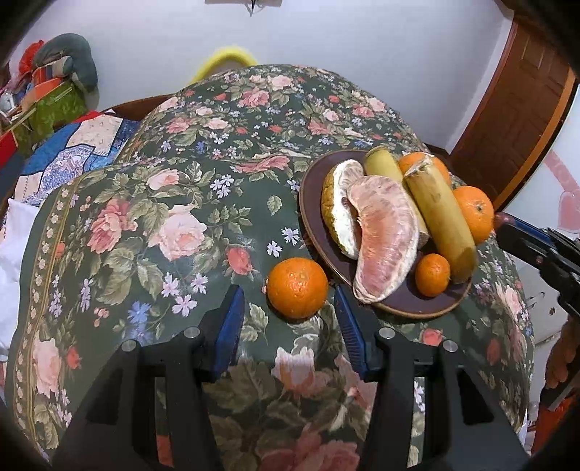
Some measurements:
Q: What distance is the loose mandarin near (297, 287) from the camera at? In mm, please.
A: The depth is 119 mm.
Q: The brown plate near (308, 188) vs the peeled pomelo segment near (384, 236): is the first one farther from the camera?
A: yep
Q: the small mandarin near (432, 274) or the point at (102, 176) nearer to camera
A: the small mandarin near (432, 274)
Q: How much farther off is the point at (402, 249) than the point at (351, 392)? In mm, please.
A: 25 mm farther.
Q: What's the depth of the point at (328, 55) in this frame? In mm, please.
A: 1034 mm or so.
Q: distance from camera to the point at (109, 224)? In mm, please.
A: Its depth is about 135 mm.
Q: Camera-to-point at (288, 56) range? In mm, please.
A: 1015 mm.
